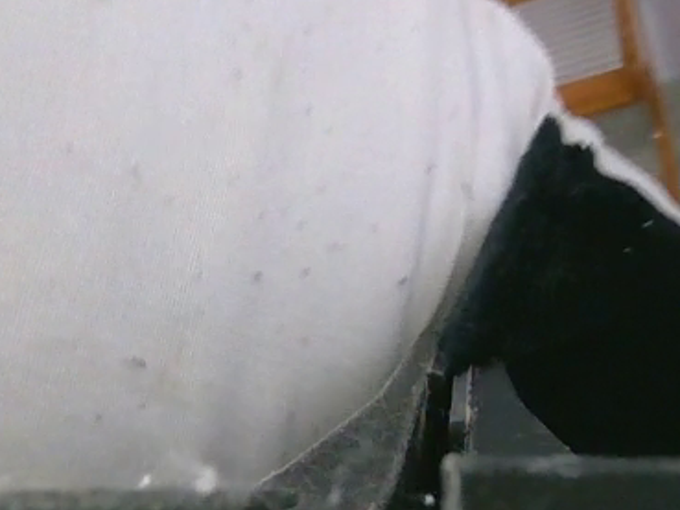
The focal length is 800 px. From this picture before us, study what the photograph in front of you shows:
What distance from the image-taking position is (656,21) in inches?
24.87

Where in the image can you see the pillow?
[63,135]

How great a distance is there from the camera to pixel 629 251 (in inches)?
6.19

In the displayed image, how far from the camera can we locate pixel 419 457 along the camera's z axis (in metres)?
0.092

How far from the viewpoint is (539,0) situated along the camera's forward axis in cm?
58.6

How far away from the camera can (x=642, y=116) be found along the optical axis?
2.136 ft

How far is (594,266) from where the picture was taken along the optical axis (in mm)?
155

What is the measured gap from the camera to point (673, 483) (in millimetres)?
33

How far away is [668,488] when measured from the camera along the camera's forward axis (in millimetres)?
33
